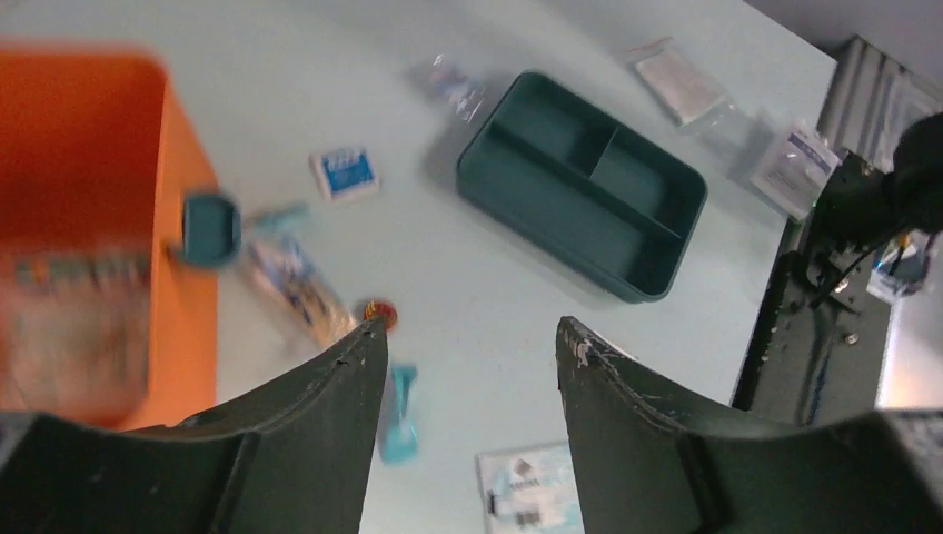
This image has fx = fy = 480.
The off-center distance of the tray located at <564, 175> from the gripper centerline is 9 cm to the right.
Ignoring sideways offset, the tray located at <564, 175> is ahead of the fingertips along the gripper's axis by 27 cm.
